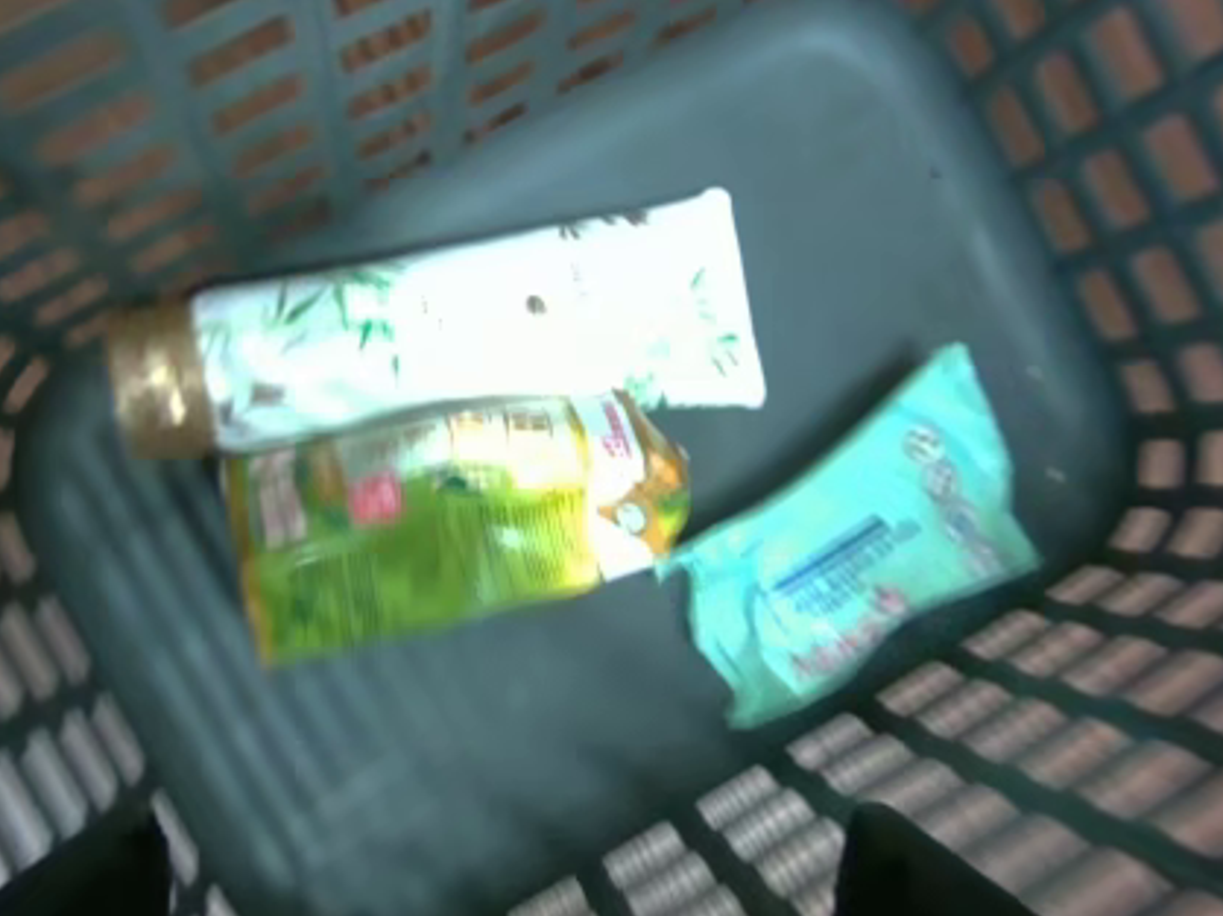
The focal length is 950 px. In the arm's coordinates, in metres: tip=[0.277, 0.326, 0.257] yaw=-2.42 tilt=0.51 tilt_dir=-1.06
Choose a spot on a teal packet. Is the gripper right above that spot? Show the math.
Teal packet: at (887, 534)
Where the gripper would land: (402, 645)
Gap right in the picture ≈ 0.165 m
Gap up in the picture ≈ 0.040 m
Picture right, in the arm's axes = (cos(yaw), sin(yaw)) = (cos(-2.42), sin(-2.42)) = (-0.751, -0.661)
Picture up, in the arm's axes = (-sin(yaw), cos(yaw)) = (0.661, -0.751)
Move = gap right × picture right + gap up × picture up = 0.165 × (-0.751, -0.661) + 0.040 × (0.661, -0.751) = (-0.097, -0.139) m
New position = tip + move = (0.277, 0.326) + (-0.097, -0.139) = (0.180, 0.187) m
Distance to move = √((-0.097)² + (-0.139)²) = 0.169 m
Lined up (within 0.02 m)? 0.169 ≥ 0.02, so no
